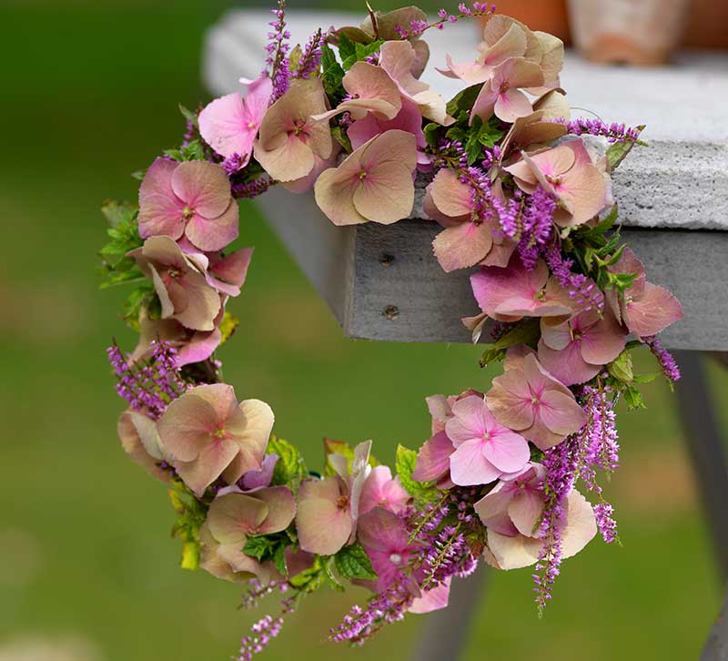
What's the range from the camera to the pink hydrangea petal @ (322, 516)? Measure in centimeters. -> 62.7
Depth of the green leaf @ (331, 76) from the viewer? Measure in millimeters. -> 588
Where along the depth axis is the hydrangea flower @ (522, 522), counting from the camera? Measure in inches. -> 22.7
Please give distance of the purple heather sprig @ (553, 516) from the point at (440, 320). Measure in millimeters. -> 78
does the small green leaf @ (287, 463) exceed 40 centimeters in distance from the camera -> Yes
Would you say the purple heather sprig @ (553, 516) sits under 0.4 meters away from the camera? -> No
